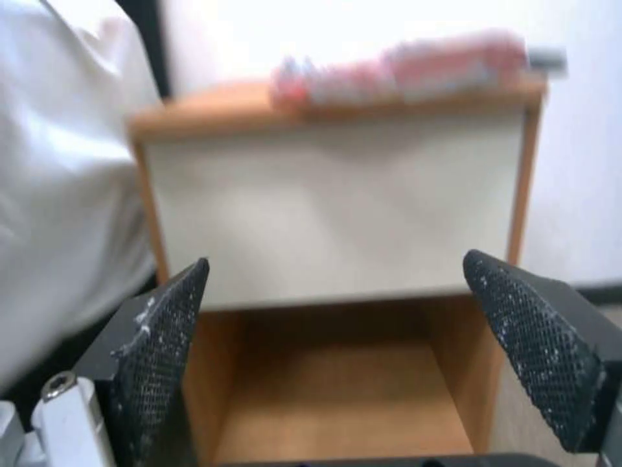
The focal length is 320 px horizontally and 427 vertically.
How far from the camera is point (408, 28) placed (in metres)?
0.571

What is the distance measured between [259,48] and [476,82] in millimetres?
417

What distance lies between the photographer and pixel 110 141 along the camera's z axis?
14.01 inches

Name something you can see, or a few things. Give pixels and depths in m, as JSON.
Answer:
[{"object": "table", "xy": [330, 201], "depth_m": 0.324}, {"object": "garbage bag", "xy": [415, 68], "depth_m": 0.258}]

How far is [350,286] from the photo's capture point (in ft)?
1.168

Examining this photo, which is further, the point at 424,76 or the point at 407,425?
the point at 407,425

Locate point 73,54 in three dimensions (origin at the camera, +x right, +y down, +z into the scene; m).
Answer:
(-0.259, -0.148, 0.339)

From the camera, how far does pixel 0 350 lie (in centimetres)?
22.1

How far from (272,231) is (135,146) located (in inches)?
5.79

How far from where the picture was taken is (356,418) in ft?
1.637

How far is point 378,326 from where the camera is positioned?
649 mm

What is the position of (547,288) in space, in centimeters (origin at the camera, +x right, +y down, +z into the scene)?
(6.9, 1.2, 9.1)

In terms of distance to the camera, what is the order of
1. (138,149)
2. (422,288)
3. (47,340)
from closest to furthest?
1. (47,340)
2. (138,149)
3. (422,288)

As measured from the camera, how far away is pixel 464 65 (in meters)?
0.259

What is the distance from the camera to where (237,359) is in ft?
1.940

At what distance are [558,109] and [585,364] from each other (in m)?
0.730

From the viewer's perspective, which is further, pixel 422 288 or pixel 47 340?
pixel 422 288

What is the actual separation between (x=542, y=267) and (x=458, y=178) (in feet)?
1.927
